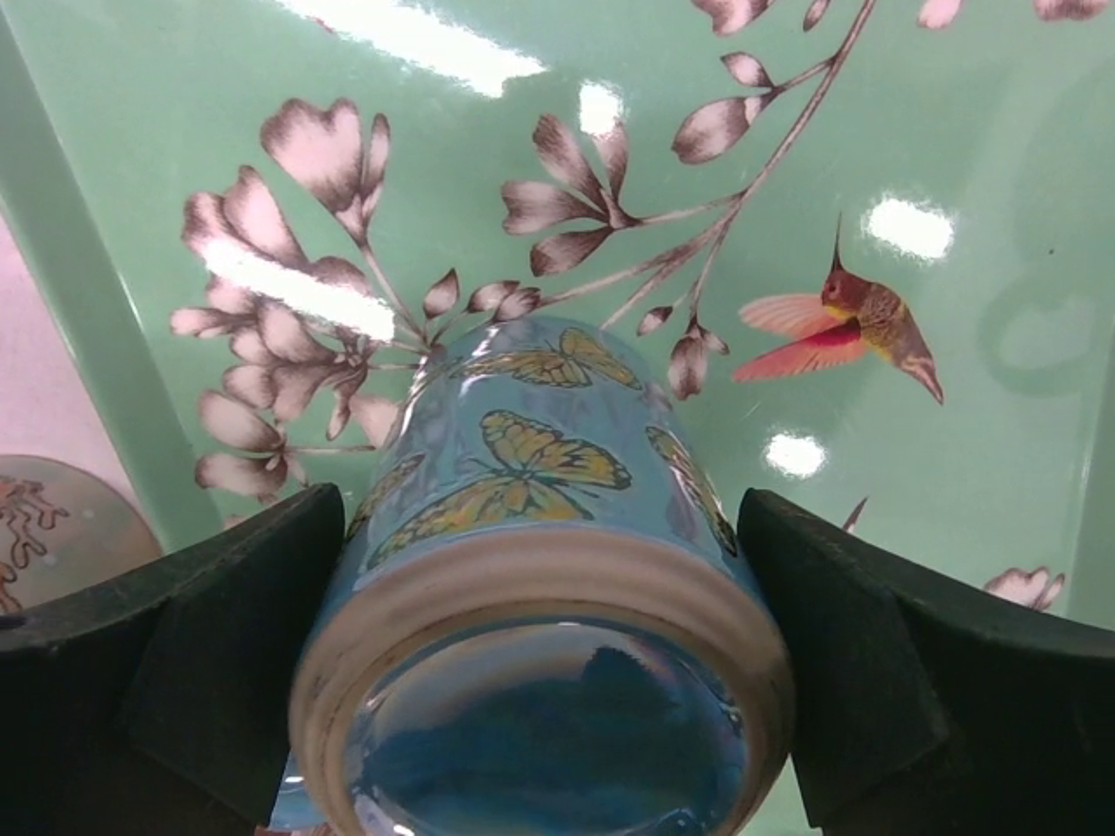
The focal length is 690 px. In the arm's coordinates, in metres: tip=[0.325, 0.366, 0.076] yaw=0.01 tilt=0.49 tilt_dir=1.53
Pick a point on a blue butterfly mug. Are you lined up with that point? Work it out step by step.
Blue butterfly mug: at (547, 653)
Spot straight below the gripper: (540, 501)
Offset right in the picture ~ 0.001 m
Offset up in the picture ~ 0.004 m
Picture right, in the arm's axes = (cos(yaw), sin(yaw)) = (cos(0.01), sin(0.01)) = (1.000, 0.010)
Picture up, in the arm's axes = (-sin(yaw), cos(yaw)) = (-0.010, 1.000)
Move = offset right * picture right + offset up * picture up = 0.001 * (1.000, 0.010) + 0.004 * (-0.010, 1.000) = (0.001, 0.004) m
Target = tip + move = (0.325, 0.366) + (0.001, 0.004) = (0.326, 0.370) m
Length of the move = sqrt(0.001**2 + 0.004**2) = 0.004 m
Lined up (within 0.02 m)? 0.004 < 0.02, so yes
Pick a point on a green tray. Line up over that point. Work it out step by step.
Green tray: at (938, 143)
Spot straight below the gripper: (540, 501)
Offset right in the picture ~ 0.108 m
Offset up in the picture ~ 0.074 m
Picture right, in the arm's axes = (cos(yaw), sin(yaw)) = (cos(0.01), sin(0.01)) = (1.000, 0.010)
Picture up, in the arm's axes = (-sin(yaw), cos(yaw)) = (-0.010, 1.000)
Move = offset right * picture right + offset up * picture up = 0.108 * (1.000, 0.010) + 0.074 * (-0.010, 1.000) = (0.107, 0.075) m
Target = tip + move = (0.325, 0.366) + (0.107, 0.075) = (0.432, 0.441) m
Length of the move = sqrt(0.107**2 + 0.075**2) = 0.131 m
Lined up already (within 0.02 m)? 0.131 >= 0.02, so no
